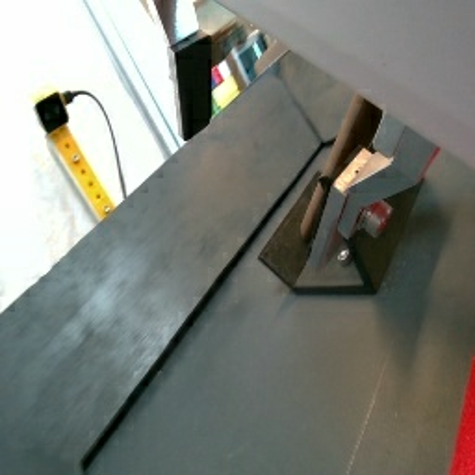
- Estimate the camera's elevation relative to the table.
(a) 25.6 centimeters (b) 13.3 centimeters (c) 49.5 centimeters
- (b)
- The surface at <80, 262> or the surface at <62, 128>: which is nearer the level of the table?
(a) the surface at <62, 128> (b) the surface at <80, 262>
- (b)
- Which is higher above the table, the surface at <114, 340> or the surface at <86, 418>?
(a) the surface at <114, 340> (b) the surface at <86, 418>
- (a)
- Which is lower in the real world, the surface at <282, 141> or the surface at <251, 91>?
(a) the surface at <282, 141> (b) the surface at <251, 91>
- (a)
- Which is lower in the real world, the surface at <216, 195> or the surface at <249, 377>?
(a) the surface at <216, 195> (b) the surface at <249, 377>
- (b)
